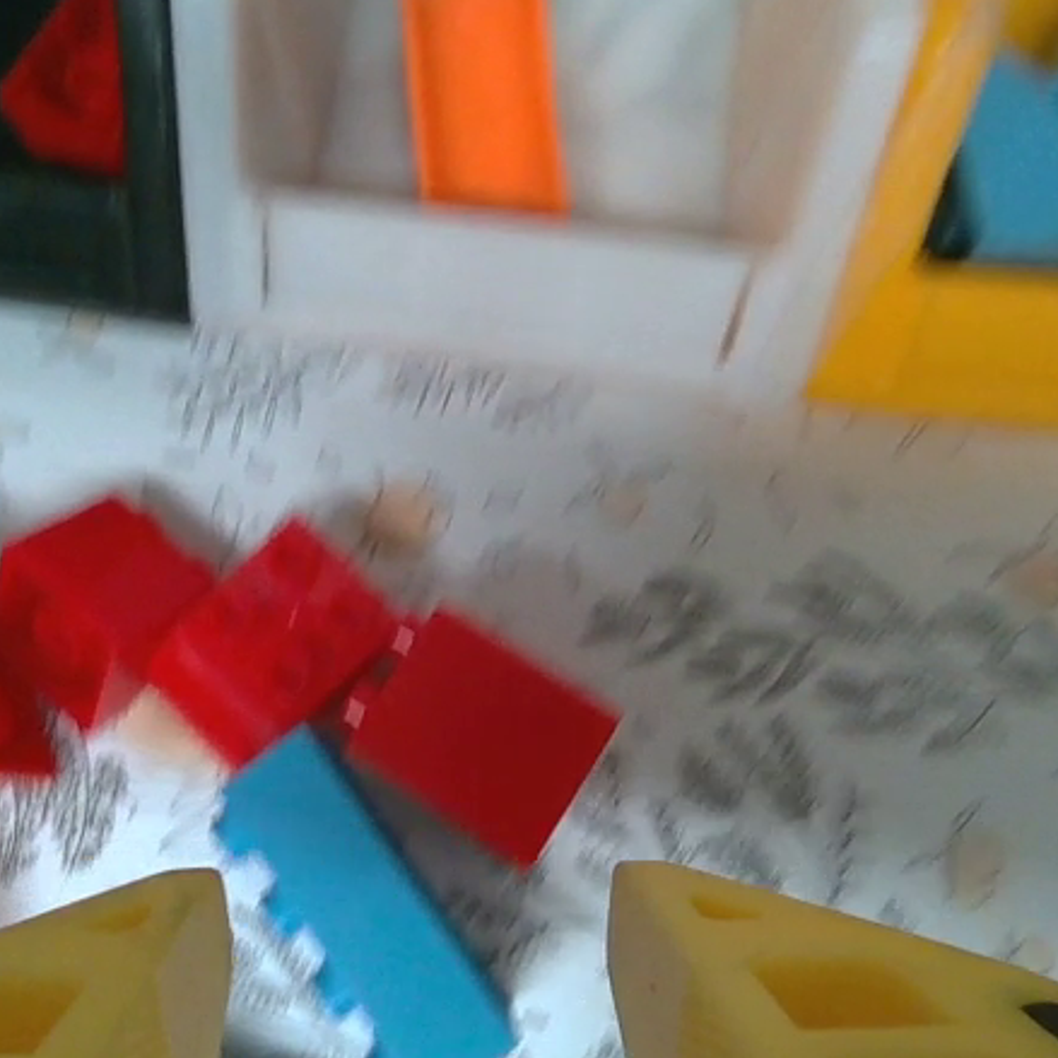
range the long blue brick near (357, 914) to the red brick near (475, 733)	0.04 meters.
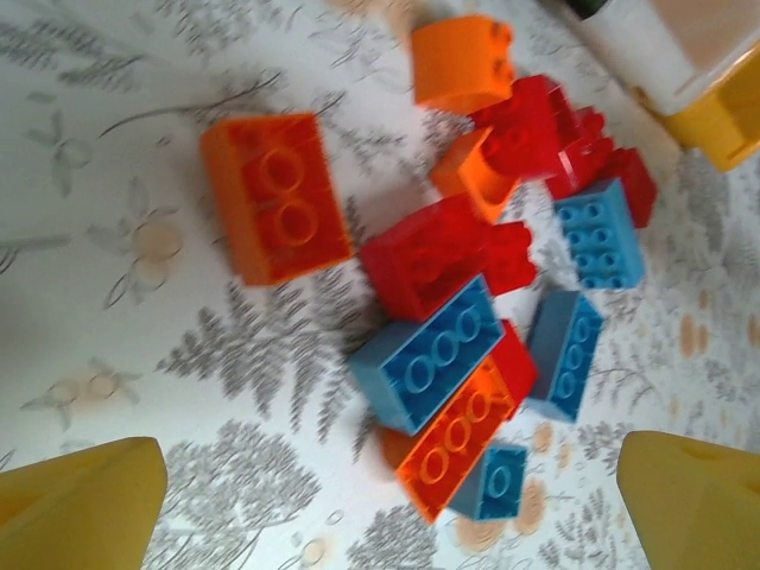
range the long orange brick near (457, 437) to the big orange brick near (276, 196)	0.12 meters.
